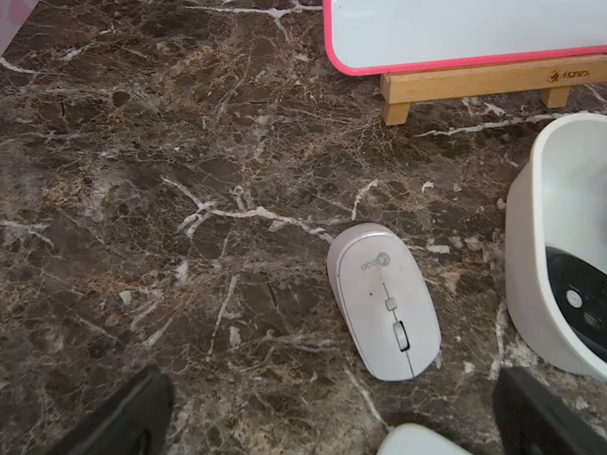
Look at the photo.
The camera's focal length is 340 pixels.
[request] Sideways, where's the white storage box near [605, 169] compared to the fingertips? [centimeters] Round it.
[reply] Right: 21 centimeters.
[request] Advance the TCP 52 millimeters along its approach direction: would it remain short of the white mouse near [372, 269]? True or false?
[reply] True.
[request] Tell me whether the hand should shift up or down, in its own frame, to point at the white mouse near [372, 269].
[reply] Down.
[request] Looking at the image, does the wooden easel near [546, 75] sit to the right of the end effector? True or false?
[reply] True.
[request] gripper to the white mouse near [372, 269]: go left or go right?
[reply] Right.
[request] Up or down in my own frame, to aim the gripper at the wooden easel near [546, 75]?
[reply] Up.
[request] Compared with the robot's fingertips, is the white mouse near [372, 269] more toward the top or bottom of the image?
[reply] Top.
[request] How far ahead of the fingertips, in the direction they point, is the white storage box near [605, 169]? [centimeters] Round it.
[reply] 18 centimeters.
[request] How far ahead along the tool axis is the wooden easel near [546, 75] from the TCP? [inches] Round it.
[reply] 8 inches.
